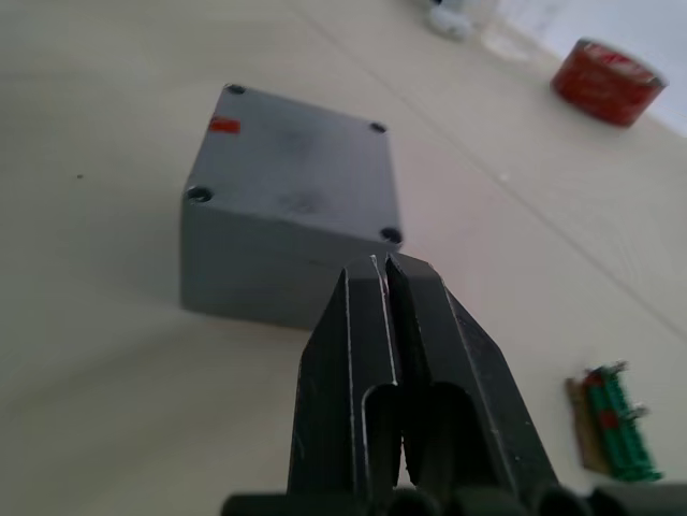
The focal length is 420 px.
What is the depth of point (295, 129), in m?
0.177
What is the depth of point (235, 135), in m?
0.161
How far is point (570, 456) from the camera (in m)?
0.187
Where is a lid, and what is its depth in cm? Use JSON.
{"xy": [295, 161], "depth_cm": 16.0}
